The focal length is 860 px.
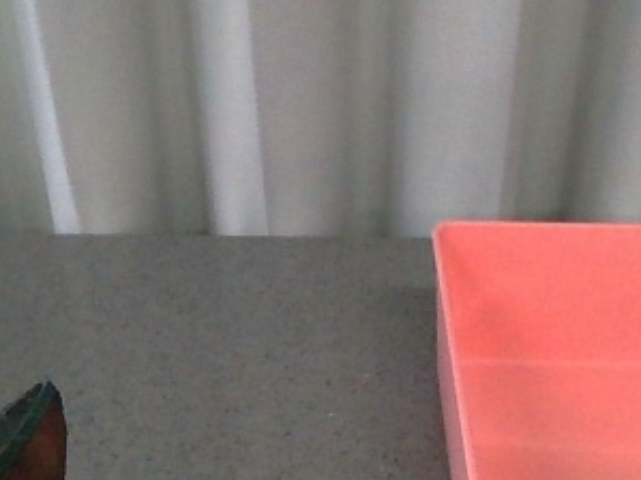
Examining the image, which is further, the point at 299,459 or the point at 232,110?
the point at 232,110

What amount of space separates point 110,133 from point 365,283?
24.3cm

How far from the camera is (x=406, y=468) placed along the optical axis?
491mm

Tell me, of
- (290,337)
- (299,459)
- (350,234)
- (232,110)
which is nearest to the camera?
(299,459)

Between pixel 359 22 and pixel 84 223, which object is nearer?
pixel 359 22

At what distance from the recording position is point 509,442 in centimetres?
50.5

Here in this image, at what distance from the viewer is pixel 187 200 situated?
2.486ft

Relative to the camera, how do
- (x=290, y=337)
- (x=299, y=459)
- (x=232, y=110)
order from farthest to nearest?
(x=232, y=110) > (x=290, y=337) > (x=299, y=459)

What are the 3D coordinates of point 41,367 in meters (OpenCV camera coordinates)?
(-0.187, 0.086, 0.579)

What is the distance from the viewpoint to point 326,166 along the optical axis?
0.713 metres

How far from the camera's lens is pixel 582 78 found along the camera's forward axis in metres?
0.690

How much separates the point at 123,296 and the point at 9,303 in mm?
84

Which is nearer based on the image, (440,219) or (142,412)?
(142,412)

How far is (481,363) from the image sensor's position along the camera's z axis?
56.8 centimetres

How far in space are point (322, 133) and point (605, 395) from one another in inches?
11.82

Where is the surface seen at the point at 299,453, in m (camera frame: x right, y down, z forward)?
(-0.012, 0.125, 0.504)

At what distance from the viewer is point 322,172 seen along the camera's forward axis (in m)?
0.713

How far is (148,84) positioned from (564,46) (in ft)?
1.103

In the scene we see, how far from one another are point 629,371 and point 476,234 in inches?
5.60

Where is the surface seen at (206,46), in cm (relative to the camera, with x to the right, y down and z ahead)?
(-8.6, -14.8, 64.8)

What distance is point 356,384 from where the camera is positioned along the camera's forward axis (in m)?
0.555

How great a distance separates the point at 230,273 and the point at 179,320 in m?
0.070

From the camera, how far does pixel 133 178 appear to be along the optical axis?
2.409ft
